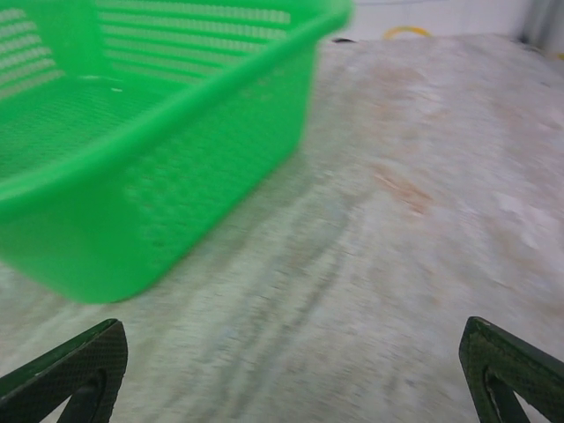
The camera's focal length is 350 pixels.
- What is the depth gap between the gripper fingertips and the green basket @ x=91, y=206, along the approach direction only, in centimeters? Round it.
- about 3 centimetres
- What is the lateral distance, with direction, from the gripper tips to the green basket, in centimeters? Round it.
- left 7 centimetres
